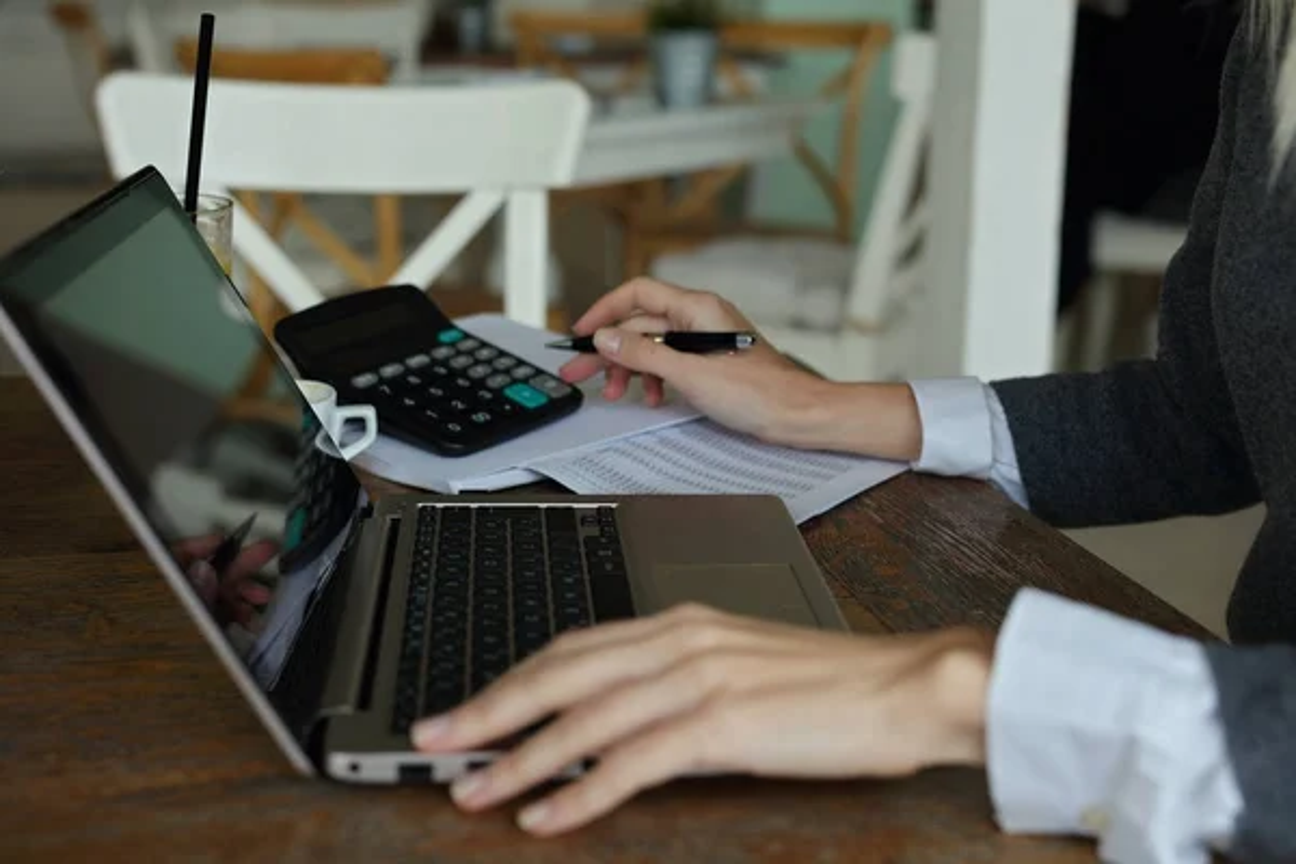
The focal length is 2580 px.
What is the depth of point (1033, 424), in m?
1.599
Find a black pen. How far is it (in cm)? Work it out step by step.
Pixel: (675, 342)
Endpoints: (545, 346), (754, 340)
Size in pixels = sqrt((754 - 545)**2 + (346 - 340)**2) = 209 px
Actual size ~ 13.0 cm
Depth = focal length * actual size / size in pixels = 2580 * 13.0 / 209 = 160.5 cm
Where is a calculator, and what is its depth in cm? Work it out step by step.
Pixel: (422, 372)
Endpoints: (281, 320), (567, 415)
Size in pixels = sqrt((567 - 281)**2 + (415 - 320)**2) = 301 px
Actual size ~ 18.6 cm
Depth = focal length * actual size / size in pixels = 2580 * 18.6 / 301 = 159.4 cm
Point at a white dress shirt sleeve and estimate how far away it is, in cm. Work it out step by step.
Pixel: (966, 435)
Endpoints: (923, 381), (1024, 506)
Size in pixels = sqrt((1024 - 923)**2 + (506 - 381)**2) = 161 px
Actual size ~ 9.7 cm
Depth = focal length * actual size / size in pixels = 2580 * 9.7 / 161 = 155.4 cm
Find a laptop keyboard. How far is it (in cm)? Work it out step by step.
Pixel: (500, 595)
Endpoints: (398, 668), (614, 515)
Size in pixels = sqrt((614 - 398)**2 + (668 - 515)**2) = 265 px
Actual size ~ 13.1 cm
Depth = focal length * actual size / size in pixels = 2580 * 13.1 / 265 = 127.5 cm
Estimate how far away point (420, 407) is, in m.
1.552
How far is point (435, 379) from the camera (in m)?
1.591
